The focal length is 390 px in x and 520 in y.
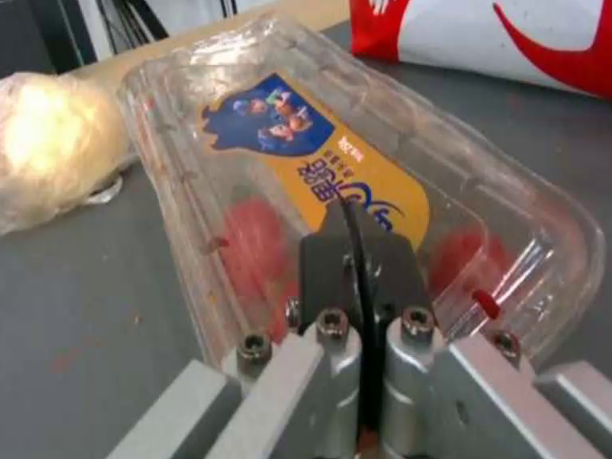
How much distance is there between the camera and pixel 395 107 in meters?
0.263

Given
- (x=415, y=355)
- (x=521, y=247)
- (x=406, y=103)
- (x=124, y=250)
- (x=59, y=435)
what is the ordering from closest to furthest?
1. (x=415, y=355)
2. (x=59, y=435)
3. (x=521, y=247)
4. (x=124, y=250)
5. (x=406, y=103)

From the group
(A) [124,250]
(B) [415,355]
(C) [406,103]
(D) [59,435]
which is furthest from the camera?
(C) [406,103]

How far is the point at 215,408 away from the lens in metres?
0.077

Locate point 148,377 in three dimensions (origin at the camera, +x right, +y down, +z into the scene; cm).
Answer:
(-5.8, 4.1, 14.5)

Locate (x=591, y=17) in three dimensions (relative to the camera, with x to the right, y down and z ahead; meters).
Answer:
(0.140, -0.078, 0.185)

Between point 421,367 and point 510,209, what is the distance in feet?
0.371

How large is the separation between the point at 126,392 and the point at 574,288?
0.164 metres

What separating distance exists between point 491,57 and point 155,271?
221mm

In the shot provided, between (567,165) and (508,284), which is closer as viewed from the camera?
(508,284)

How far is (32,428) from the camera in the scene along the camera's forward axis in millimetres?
139

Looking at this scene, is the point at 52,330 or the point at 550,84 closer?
the point at 52,330

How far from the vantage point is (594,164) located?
0.176 metres

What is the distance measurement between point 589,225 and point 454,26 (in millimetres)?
139

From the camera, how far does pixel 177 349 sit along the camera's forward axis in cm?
15.3

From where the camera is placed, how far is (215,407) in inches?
3.04

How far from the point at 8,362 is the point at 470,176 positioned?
220mm

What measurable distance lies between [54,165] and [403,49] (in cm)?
24.7

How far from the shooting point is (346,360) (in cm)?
9.2

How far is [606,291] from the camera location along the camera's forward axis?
0.427 feet

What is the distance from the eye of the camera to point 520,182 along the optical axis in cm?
18.2

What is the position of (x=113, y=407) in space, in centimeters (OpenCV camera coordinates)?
(-6.9, 4.8, 13.9)

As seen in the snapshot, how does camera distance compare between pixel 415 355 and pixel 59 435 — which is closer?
pixel 415 355
